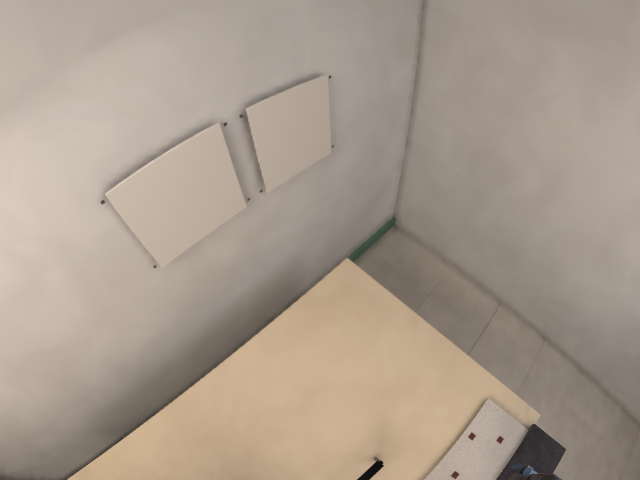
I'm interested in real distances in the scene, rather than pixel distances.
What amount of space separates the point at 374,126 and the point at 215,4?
105.3 cm

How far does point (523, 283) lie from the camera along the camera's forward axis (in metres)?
1.670

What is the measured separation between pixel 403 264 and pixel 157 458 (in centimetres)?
203.8

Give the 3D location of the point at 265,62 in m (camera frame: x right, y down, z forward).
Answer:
(-0.175, -0.571, 0.811)

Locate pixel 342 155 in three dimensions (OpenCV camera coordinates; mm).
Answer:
(112, -421, 1415)

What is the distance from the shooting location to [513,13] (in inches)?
31.43

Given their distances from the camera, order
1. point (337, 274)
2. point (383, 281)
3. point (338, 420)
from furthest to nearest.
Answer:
1. point (383, 281)
2. point (337, 274)
3. point (338, 420)

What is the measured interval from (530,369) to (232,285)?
2.096 metres

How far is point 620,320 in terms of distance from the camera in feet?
3.542

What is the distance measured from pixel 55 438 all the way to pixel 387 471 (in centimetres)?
178.0

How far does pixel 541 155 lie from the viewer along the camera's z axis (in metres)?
1.132

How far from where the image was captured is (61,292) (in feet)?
2.281

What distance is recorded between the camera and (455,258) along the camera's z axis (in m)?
2.108

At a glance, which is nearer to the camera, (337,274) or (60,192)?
(60,192)

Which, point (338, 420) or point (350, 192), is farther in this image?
point (350, 192)

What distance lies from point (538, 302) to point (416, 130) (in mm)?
1466

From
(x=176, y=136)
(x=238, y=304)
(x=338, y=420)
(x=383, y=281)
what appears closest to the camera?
(x=176, y=136)

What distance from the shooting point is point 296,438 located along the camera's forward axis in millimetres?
926

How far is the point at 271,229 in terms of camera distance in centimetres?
136.0

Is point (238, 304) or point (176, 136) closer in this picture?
point (176, 136)

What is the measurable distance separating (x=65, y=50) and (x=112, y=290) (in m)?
0.801

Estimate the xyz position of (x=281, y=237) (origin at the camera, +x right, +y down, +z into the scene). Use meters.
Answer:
(-0.193, -0.013, 1.456)

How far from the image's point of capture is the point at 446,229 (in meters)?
2.011
